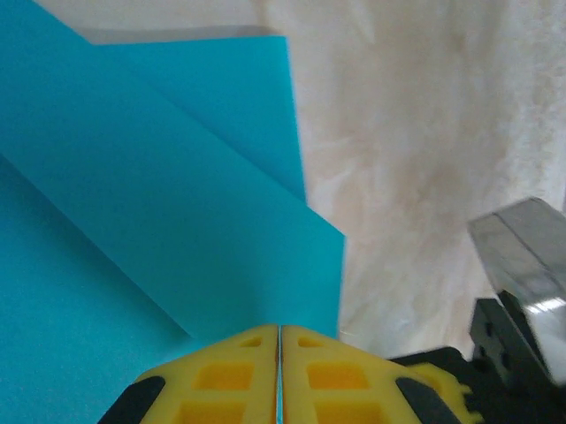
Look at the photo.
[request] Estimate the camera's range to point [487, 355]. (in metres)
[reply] Around 0.148 m.
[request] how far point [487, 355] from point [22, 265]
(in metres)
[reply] Around 0.170 m.
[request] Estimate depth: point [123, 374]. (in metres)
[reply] Around 0.085 m.
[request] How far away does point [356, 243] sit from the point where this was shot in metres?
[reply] Around 0.146 m.
